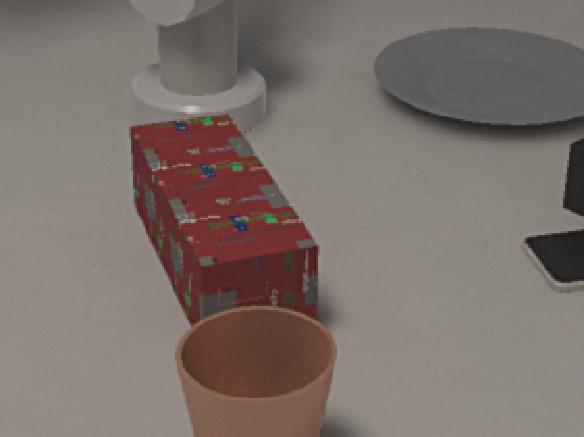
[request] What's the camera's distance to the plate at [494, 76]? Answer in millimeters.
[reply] roughly 1235 millimetres
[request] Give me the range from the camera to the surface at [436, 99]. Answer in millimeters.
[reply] roughly 1185 millimetres
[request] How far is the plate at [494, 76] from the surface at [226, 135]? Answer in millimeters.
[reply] roughly 378 millimetres
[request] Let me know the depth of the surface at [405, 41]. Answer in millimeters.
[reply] roughly 1271 millimetres
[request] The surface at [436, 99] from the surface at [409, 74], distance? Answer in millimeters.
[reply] roughly 52 millimetres
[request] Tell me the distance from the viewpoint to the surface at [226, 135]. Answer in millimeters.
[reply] roughly 962 millimetres
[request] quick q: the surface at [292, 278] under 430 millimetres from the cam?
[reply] nope
